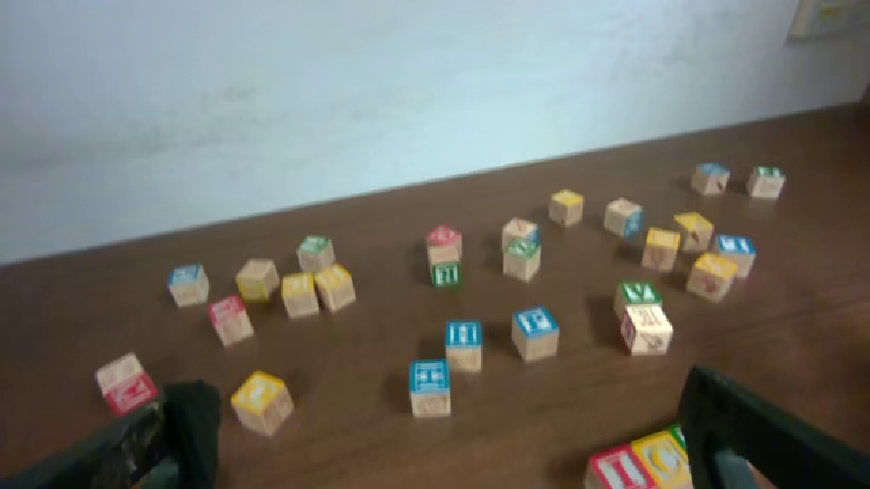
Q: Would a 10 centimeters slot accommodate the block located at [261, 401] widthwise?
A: yes
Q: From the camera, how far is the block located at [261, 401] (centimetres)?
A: 33 centimeters
